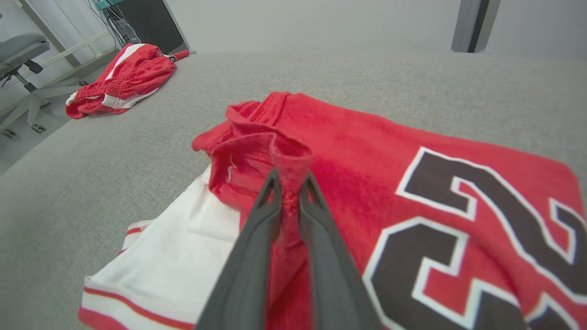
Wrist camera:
Farther one, the surface at <168, 266> or the surface at <456, 286>? the surface at <168, 266>
Which lies at the greater depth: the surface at <64, 13> or the surface at <397, 270>? the surface at <64, 13>
What depth does the camera see the surface at <271, 29> at? around 68.5 cm
Estimate how far from the lens the surface at <409, 85> is. around 21.0 cm
How long would a straight line from the surface at <397, 270> to the surface at <64, 13> be? around 338.9 cm
